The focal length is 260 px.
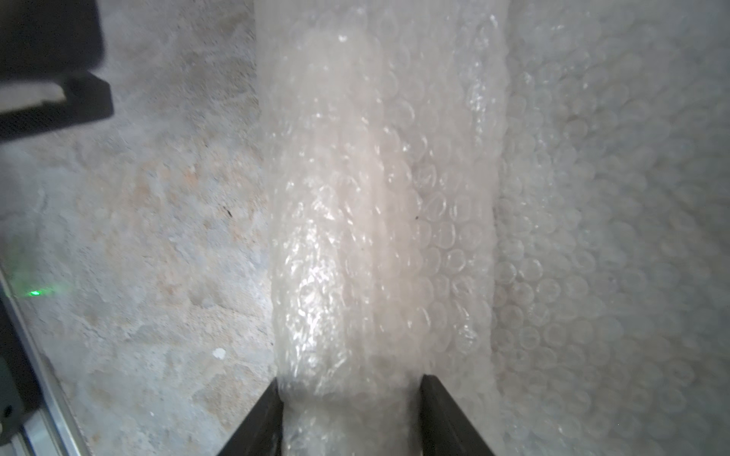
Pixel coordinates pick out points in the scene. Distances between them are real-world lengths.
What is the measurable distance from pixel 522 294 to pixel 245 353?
157 mm

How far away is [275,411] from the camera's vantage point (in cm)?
7.9

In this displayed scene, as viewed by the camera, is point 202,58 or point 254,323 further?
point 202,58

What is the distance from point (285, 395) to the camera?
0.08 m

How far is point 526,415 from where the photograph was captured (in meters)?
0.12

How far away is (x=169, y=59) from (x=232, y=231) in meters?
0.13

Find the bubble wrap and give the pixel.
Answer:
[308,276]

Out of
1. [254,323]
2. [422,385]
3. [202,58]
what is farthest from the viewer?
[202,58]

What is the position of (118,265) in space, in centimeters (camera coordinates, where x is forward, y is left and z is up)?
(18.7, 17.3, -1.8)

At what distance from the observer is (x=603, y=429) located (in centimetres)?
11.2

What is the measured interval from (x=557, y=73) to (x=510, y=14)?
0.04 meters

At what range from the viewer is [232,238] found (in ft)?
0.54

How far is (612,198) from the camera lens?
11.6cm

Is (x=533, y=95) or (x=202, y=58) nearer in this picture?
(x=533, y=95)

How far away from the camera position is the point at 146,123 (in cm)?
18.8

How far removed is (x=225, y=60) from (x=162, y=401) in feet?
0.72

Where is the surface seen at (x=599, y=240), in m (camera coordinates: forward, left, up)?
(0.116, -0.111, -0.001)

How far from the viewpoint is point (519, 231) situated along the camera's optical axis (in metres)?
0.12
